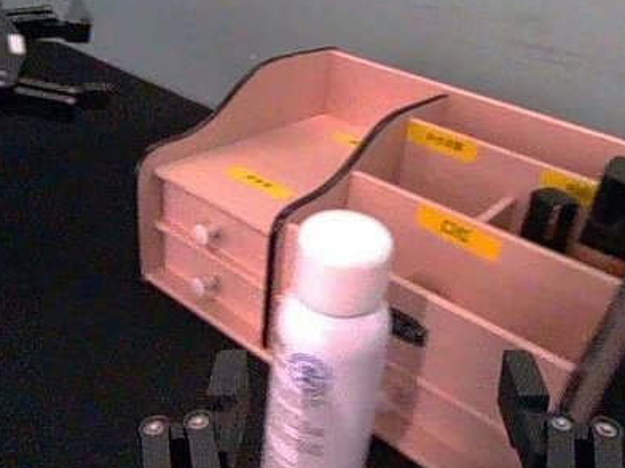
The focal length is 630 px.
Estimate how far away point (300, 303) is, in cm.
22.8
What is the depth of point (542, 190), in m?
0.34
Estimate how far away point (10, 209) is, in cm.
48.4
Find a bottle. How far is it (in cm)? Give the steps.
Position in the image: (334, 327)
Endpoints: (272, 356), (379, 375)
Size in pixels = √((379 − 272)² + (375 − 356)²) = 109 px
Real size ≈ 4.1 cm
Depth = focal length × real size / size in pixels = 630 × 4.1 / 109 = 23.7 cm
